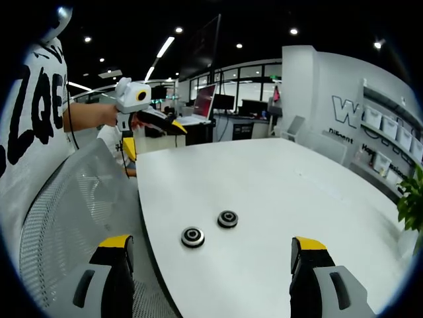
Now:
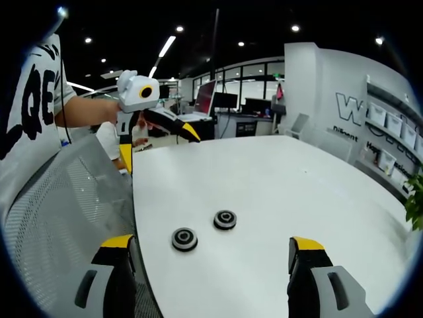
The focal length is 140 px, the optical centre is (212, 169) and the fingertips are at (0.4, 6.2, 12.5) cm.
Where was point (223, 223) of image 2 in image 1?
[226, 222]
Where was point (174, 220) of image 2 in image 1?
[182, 219]
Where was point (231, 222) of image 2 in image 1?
[233, 221]
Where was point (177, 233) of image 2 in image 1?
[186, 231]
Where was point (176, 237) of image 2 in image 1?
[185, 235]
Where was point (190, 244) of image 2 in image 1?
[198, 241]
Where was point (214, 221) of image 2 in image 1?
[218, 220]
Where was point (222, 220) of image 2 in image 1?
[225, 219]
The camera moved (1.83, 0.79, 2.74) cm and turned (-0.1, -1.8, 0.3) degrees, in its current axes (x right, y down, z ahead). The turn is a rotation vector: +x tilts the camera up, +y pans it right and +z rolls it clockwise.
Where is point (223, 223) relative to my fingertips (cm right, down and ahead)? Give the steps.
Match in image 1: (226, 222)
Lens distortion: small
With the camera's turn undone = (226, 222) rotated by (0.1, 1.8, -0.3) degrees = (231, 222)
Parallax in x = 231 − 223 = 8 px, too small to triangulate
Depth ≈ 23.8 cm
Right of the camera ≈ 1.9 cm
Down from the camera ≈ 9.7 cm
From the fingertips = (right, down, depth) − fingertips = (1.9, 9.7, 23.8) − (0.4, 6.2, 12.5) = (1.5, 3.5, 11.3) cm
Is that point where the fingertips would close? no
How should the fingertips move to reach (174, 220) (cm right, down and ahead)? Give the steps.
Match in image 1: (182, 219)
Lens distortion: small
With the camera's turn undone = (182, 219) rotated by (0.1, 1.8, -0.3) degrees = (187, 219)
Parallax in x = 187 − 174 = 13 px
Pixels from centre = 187 − 212 = -25 px
Depth = (focal length × move right − pixels from centre × move ahead) / parallax = (140 × 1.83 − (-25) × 2.74) / 13 = (256.2 − (-68.5)) / 13 = 324.7 / 13 = 25.0 cm
Right of the camera ≈ -7.3 cm
Down from the camera ≈ 9.8 cm
From the fingertips = (right, down, depth) − fingertips = (-7.3, 9.8, 25.0) − (0.4, 6.2, 12.5) = (-7.7, 3.6, 12.5) cm
Is that point where the fingertips would close? no
